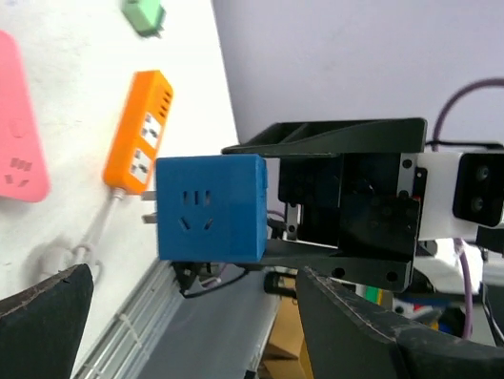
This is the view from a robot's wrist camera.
How far apart are the fingertips and the small green adapter at (x=144, y=14)?
Answer: about 40.9 cm
For alignment with the orange power strip at (x=135, y=143), what lateral step should the arm take?
Answer: left by 8.0 cm
Tell me how much farther the gripper must advance to line up with the orange power strip at (x=135, y=143).
Answer: about 27.7 cm
